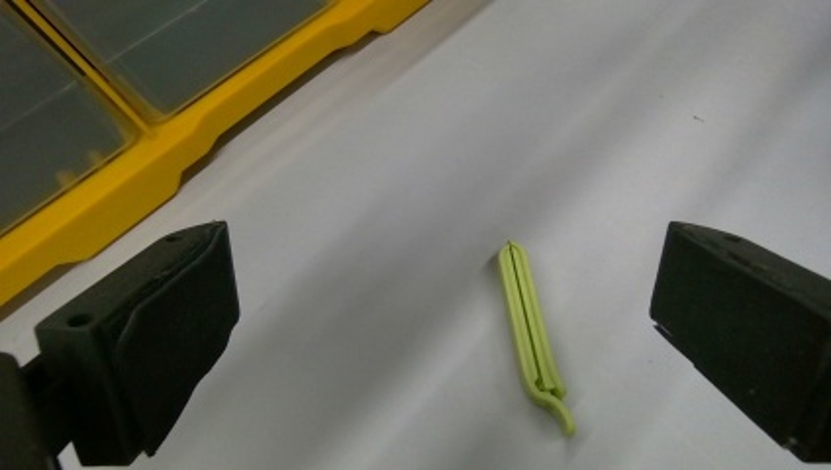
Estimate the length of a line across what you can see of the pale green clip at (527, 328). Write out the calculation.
Actual size ≈ 6.0 cm
Endpoints: (504, 247), (553, 415)
Apparent size = √((553 − 504)² + (415 − 247)²) = 175 px
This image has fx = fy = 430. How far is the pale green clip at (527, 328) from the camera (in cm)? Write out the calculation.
Distance = focal length × actual size / apparent size = 430 × 6.0 / 175 = 14.7 cm
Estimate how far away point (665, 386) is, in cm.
14.0
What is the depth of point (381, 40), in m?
0.24
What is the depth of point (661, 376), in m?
0.14
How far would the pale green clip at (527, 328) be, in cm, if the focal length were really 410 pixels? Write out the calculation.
Distance = focal length × actual size / apparent size = 410 × 6.0 / 175 = 14.1 cm
